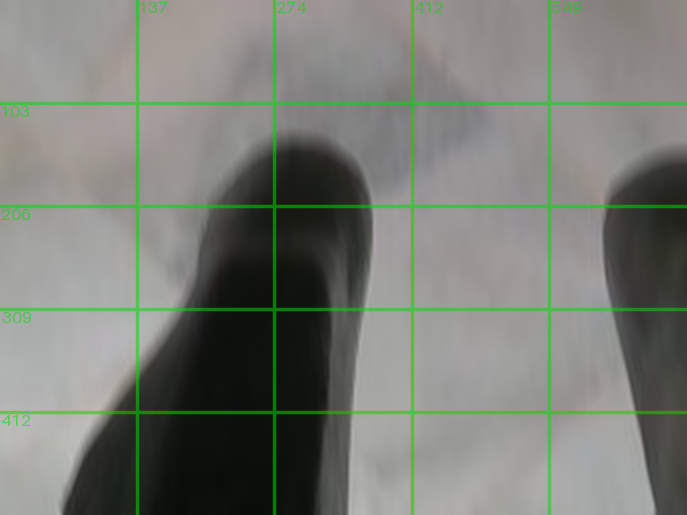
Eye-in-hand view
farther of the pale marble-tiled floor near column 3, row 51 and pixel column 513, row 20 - the pale marble-tiled floor near column 3, row 51
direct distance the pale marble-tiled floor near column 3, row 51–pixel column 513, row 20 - 0.374 meters
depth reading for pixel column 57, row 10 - 0.716 meters
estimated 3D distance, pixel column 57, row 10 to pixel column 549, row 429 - 0.452 meters
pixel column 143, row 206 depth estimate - 0.718 meters
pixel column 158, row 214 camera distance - 0.716 meters
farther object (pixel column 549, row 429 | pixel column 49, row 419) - pixel column 49, row 419
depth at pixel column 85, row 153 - 0.725 meters
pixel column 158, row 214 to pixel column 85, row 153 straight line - 0.070 meters
